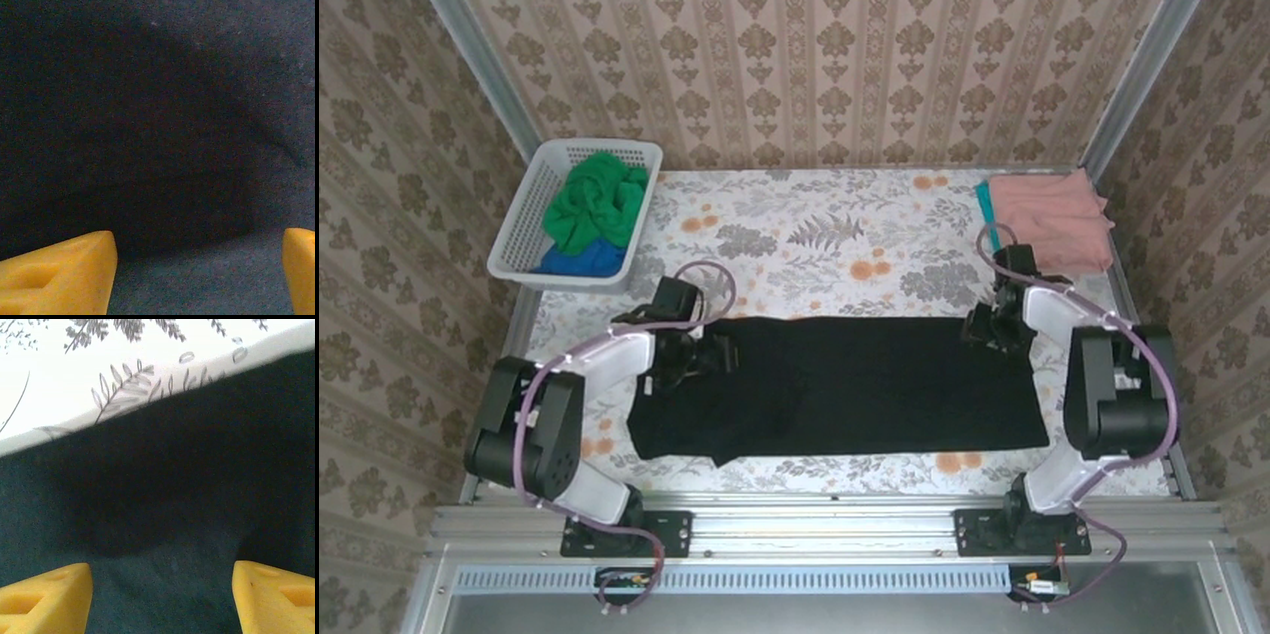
Looking at this photo, what's the depth of the black cloth at column 198, row 106? Tell me briefly. Maybe 9.8 cm.
Please check if the fingers are aligned to the black cloth at column 198, row 106 within 1.7 cm. no
